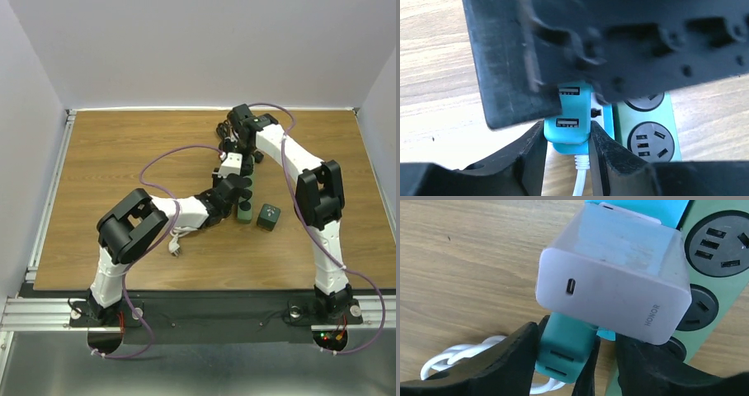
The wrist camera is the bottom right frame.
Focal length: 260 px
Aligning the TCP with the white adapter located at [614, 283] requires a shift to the right.
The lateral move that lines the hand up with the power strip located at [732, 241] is 78 mm to the right.
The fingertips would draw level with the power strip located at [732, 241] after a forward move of 19 mm.
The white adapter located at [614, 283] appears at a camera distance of 95 mm.
